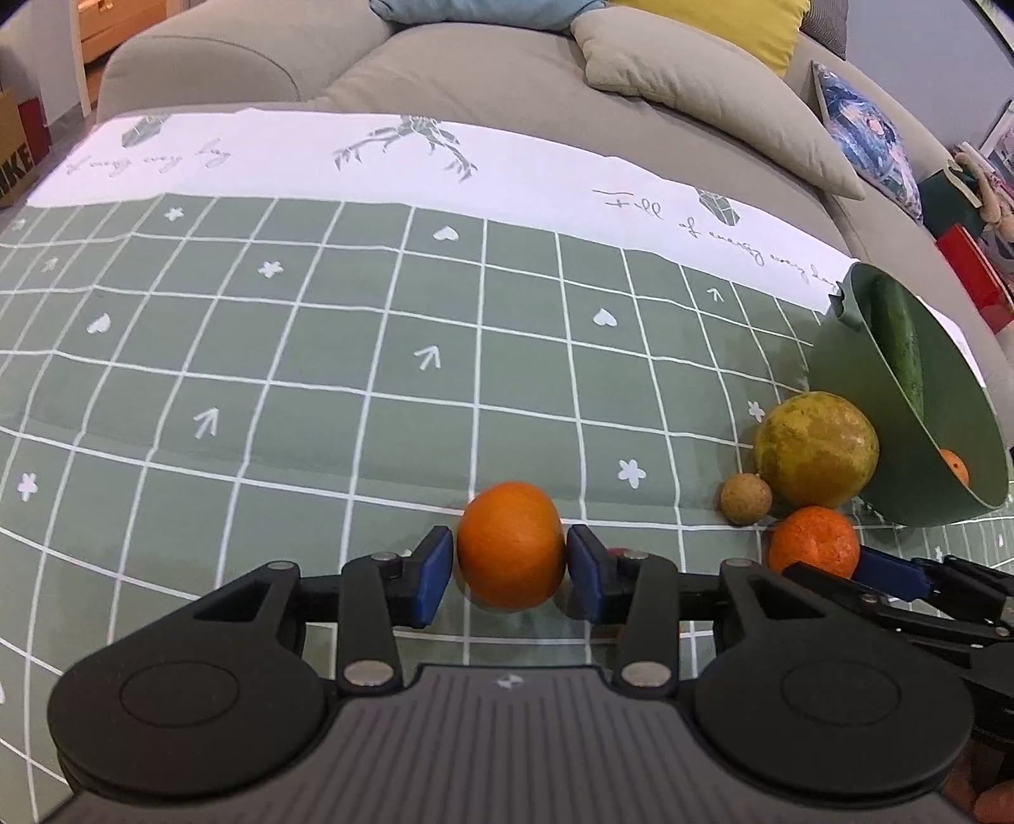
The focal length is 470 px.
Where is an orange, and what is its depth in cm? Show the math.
Position in the image: (508, 530)
Edge pixels: (503, 483), (517, 609)
Size in the image = √((517 − 503)² + (609 − 483)²) = 127 px
Physical size ≈ 4.0 cm
Distance = focal length × physical size ÷ size in the image = 470 × 4.0 ÷ 127 = 14.8 cm
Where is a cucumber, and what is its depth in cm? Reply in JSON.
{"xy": [892, 327], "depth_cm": 24.9}
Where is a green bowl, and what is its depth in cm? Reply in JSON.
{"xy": [913, 487], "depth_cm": 19.1}
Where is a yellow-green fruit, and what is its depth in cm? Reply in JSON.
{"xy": [815, 444], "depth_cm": 19.0}
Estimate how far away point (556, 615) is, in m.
0.175
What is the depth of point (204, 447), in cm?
17.2
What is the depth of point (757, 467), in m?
0.223
